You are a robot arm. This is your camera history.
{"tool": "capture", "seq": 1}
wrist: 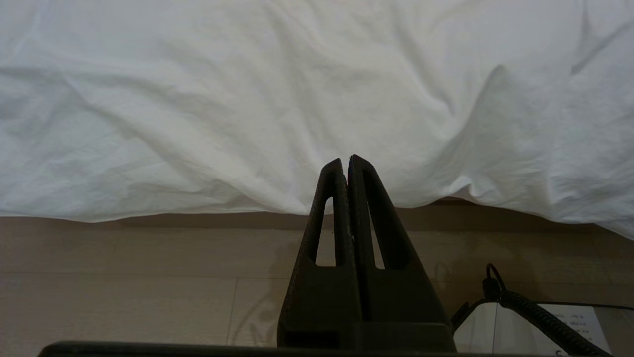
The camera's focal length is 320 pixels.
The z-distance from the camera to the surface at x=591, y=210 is 386 mm.
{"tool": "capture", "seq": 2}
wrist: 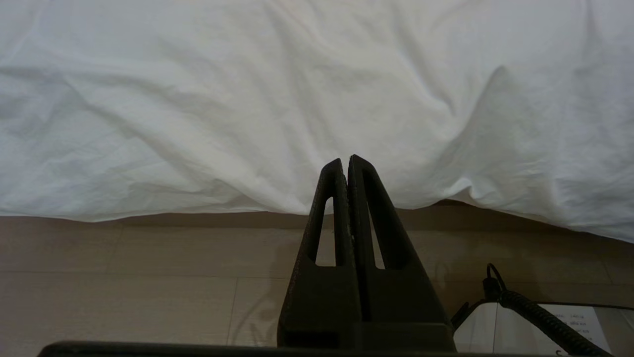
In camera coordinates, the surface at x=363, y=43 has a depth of 330 mm.
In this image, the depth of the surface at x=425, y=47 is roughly 324 mm.
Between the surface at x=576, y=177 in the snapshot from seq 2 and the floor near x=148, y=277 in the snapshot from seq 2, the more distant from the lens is the floor near x=148, y=277 in the snapshot from seq 2.
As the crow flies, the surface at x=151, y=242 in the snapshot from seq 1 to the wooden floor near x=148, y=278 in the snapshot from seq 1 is 96 mm.
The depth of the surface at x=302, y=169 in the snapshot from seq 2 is 363 mm.
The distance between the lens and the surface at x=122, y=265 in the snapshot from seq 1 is 808 mm.
